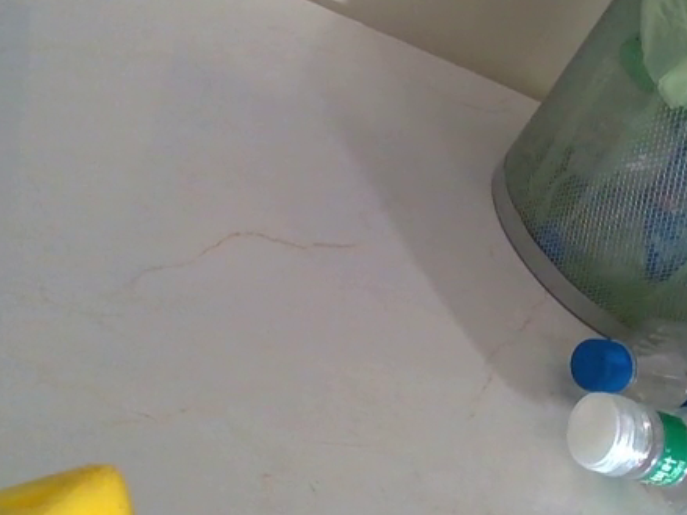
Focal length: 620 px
Question: Scanning this image left to right, as in English, would you reach the blue cap near [600, 362] before or after the centre?
Answer: after

Question: Would the NumPy slice img[:, img.shape[1] // 2:] include the blue cap near [600, 362]?
Answer: yes

